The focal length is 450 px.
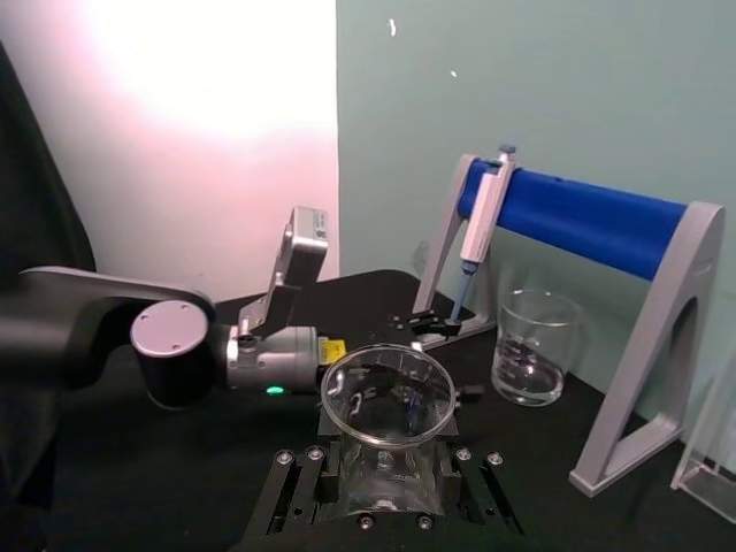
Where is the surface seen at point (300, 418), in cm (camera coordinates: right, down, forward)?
(-7.3, 16.1, 51.5)

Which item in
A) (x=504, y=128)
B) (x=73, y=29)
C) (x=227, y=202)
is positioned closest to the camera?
(x=504, y=128)

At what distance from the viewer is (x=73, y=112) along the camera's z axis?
2.707 ft

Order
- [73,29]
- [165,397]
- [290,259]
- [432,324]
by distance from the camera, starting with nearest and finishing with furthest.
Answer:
[290,259] → [165,397] → [432,324] → [73,29]

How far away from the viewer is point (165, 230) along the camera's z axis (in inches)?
38.71

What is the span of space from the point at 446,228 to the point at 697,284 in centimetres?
28.0

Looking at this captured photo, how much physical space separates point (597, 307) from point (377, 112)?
570 millimetres

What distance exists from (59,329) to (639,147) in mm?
568

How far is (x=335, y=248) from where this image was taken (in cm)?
118.9

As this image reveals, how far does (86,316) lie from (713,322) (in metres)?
0.575

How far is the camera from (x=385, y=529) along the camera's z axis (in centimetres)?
10.6

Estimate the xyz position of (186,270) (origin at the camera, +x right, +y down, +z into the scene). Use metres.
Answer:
(-0.410, -0.013, 1.040)

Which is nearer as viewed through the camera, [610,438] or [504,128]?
[610,438]

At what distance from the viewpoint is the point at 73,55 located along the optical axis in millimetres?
792

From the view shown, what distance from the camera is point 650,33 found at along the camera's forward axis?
1.472ft

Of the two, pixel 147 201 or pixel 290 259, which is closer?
pixel 290 259

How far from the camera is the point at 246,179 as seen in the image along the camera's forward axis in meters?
1.016

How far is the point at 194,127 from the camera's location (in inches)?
36.50

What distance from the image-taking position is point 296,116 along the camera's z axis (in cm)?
100.8

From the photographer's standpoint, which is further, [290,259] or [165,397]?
[165,397]

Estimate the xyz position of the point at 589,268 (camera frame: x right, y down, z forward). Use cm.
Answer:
(27.7, -1.0, 55.8)

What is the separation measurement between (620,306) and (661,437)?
147mm

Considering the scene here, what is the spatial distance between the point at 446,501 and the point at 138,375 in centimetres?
53.9
